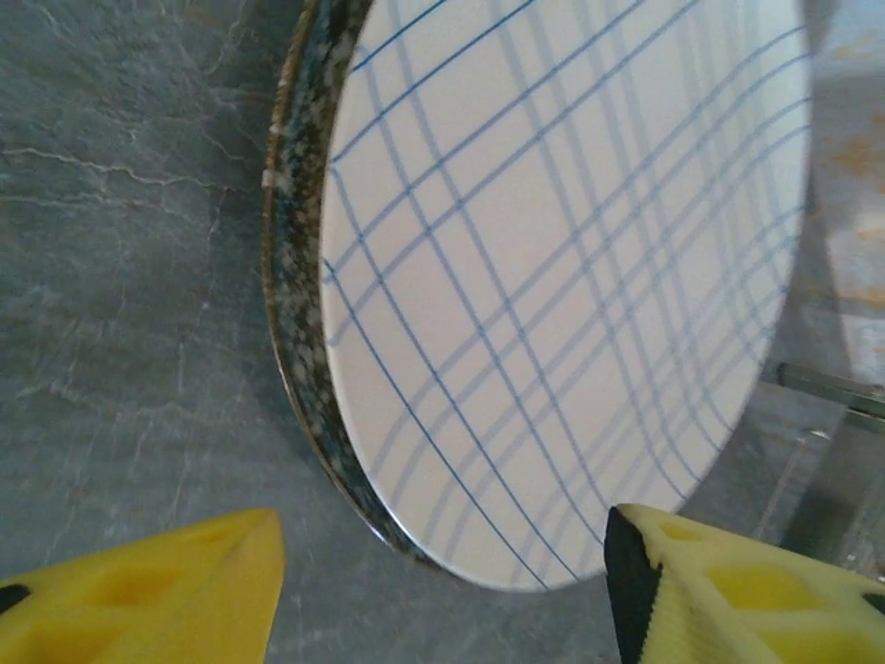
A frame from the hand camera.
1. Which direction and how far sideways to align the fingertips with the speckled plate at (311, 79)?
Around 3.0 cm to the left.
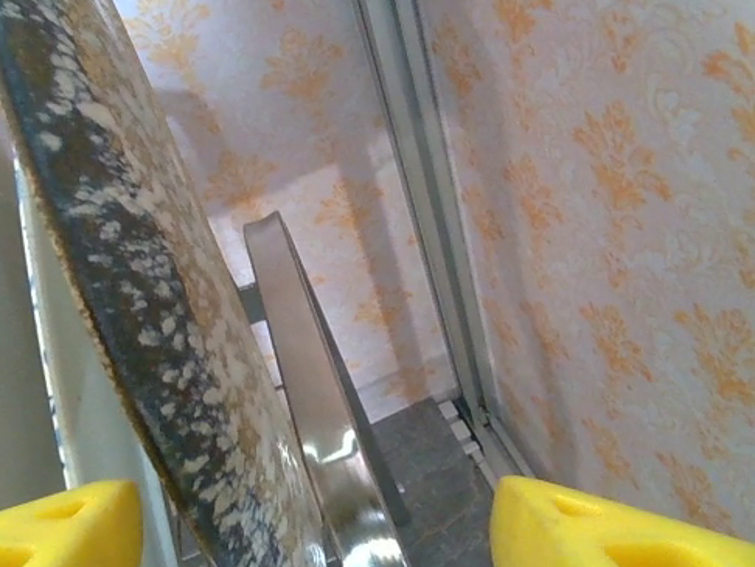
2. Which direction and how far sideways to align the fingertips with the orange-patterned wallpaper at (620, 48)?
Around 11.3 cm to the right.
